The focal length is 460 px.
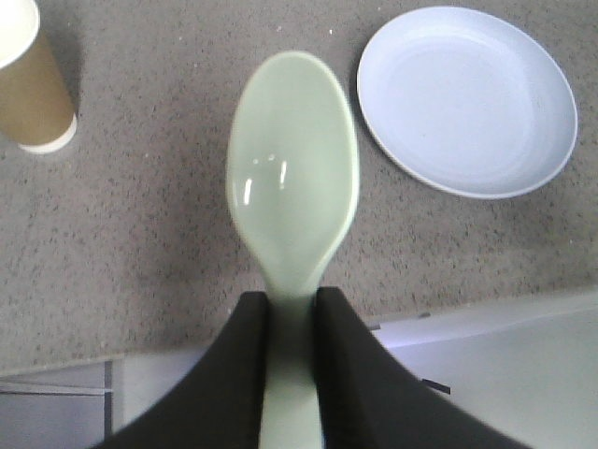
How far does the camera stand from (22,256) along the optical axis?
15.24 inches

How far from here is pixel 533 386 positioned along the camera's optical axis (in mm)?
1058

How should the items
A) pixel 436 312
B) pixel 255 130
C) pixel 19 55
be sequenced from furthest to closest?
pixel 436 312 → pixel 19 55 → pixel 255 130

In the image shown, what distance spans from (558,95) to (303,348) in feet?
1.58

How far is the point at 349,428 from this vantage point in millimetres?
68

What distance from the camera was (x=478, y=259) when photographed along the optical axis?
1.370 feet

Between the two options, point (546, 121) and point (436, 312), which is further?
point (546, 121)

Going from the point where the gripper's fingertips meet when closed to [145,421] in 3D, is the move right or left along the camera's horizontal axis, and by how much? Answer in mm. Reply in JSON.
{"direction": "left", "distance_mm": 21}

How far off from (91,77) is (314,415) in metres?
0.44

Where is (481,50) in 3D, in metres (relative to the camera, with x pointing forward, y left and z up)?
(0.500, -0.206, 0.165)

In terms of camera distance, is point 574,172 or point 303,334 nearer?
point 303,334

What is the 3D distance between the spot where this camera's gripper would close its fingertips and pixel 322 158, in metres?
0.04

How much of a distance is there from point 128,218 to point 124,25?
0.22 m

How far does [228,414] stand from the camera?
0.07 metres

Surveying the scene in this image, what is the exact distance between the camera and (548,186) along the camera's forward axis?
45.2 cm

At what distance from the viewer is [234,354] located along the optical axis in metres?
0.09

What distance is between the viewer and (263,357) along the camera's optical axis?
96 mm

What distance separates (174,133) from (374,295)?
0.787 ft

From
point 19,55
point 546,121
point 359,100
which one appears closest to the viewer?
point 19,55

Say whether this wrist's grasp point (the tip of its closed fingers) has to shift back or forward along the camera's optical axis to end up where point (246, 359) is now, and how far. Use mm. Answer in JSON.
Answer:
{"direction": "back", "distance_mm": 37}

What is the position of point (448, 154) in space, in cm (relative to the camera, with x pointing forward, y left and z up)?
(45.1, -15.5, 4.8)

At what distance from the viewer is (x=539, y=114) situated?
0.48m

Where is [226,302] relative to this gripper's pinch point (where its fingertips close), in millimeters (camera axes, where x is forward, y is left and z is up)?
(266, 53, -52)

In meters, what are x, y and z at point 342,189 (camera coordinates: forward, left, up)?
(0.125, -0.014, 0.004)

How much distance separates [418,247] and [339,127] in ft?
1.02

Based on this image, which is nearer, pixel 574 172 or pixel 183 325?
pixel 183 325

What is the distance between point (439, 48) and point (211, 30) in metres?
0.25
